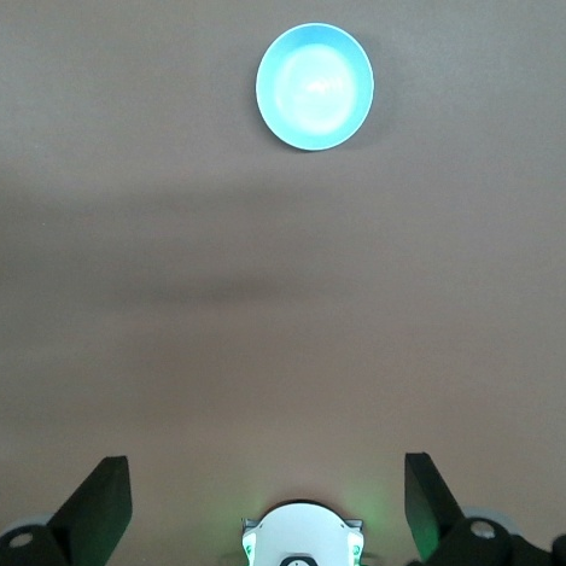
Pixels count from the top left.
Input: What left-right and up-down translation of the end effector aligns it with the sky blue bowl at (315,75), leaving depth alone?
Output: 32 mm right, then 251 mm up
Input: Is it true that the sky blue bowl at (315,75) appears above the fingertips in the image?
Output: yes
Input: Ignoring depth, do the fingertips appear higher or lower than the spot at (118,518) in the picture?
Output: higher
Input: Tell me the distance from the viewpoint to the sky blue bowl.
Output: 499 mm
